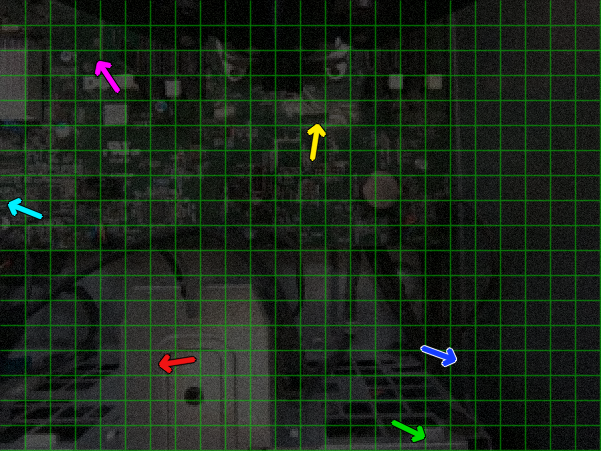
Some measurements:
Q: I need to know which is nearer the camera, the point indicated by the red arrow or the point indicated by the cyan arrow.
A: Of the point indicated by the red arrow and the point indicated by the cyan arrow, the one in front from the camera's view is the point indicated by the red arrow.
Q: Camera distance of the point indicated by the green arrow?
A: The camera's distance to the point indicated by the green arrow comes out to 12 cm.
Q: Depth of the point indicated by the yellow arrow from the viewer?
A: The estimated depth of the point indicated by the yellow arrow from the camera is 21 cm.
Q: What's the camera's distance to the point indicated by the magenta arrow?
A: From the lens, the point indicated by the magenta arrow is about 21 cm away.
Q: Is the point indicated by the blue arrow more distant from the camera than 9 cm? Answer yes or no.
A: Yes
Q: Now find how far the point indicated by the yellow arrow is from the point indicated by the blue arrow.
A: Measured in 3D, the distance from the point indicated by the blue arrow to the point indicated by the yellow arrow is 15 cm.
